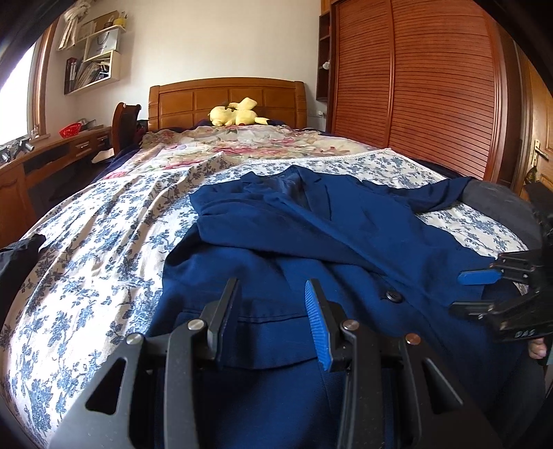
Operator: Where along the depth axis is point column 240, row 232, counting from the camera?
Robot: 26.6 cm
Operator: Point column 304, row 65 and point column 404, row 125: which is further from the camera?
Robot: point column 304, row 65
Operator: The wooden headboard @ column 227, row 98 closer than point column 252, row 249? (yes/no)
Robot: no
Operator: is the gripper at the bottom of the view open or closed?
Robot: it's open
Operator: Checking: how far is the yellow plush toy @ column 235, row 116 from my camera right now?
Robot: 148.0 cm
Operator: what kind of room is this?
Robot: a bedroom
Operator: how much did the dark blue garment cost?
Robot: i can't tell its price from a photo.
